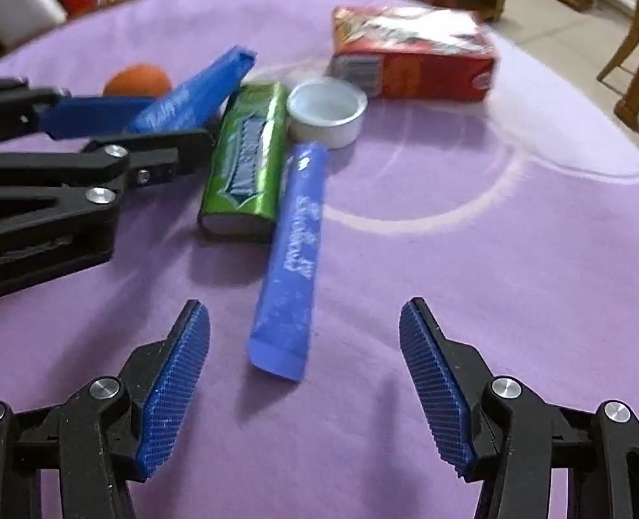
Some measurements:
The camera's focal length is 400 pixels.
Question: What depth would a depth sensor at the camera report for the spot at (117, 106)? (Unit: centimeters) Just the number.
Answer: 14.4

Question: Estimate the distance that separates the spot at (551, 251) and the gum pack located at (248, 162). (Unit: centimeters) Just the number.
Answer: 13.0

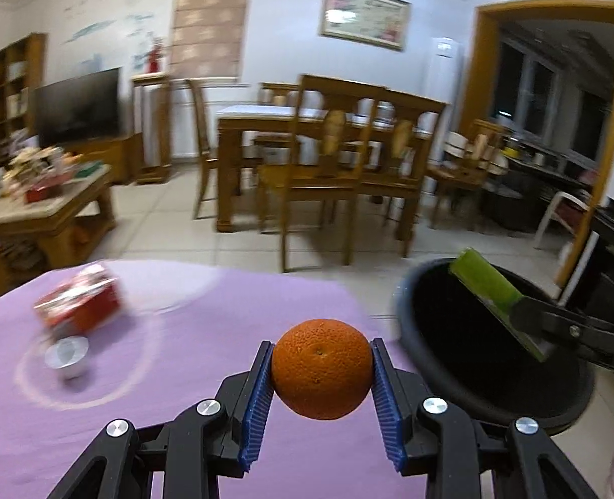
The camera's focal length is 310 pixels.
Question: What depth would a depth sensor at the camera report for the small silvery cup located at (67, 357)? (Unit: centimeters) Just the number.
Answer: 19.6

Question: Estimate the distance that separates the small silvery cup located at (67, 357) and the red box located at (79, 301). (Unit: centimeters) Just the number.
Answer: 5.7

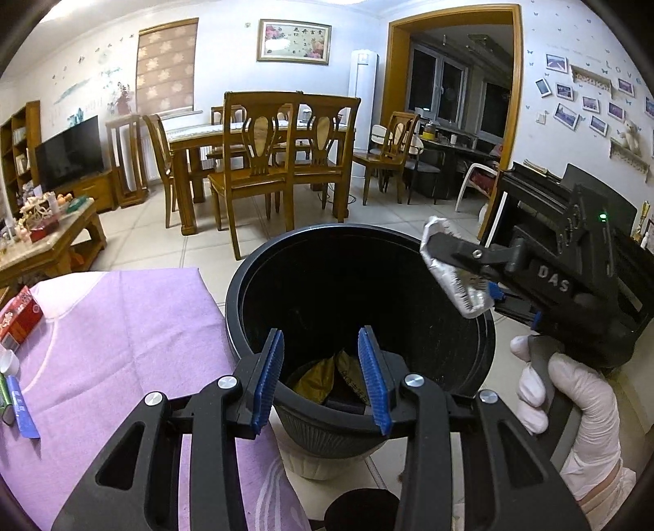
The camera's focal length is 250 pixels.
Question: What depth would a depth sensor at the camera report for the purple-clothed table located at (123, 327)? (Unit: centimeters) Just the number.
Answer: 18.5

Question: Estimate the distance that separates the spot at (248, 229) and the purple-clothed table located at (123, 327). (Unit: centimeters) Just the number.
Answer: 178.8

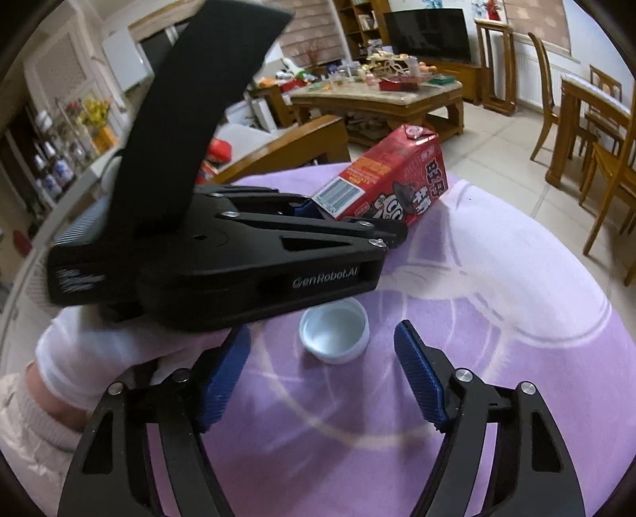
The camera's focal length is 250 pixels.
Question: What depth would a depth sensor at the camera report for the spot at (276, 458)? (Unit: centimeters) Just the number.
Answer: 11.1

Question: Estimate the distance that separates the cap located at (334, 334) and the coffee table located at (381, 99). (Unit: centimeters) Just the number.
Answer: 153.7

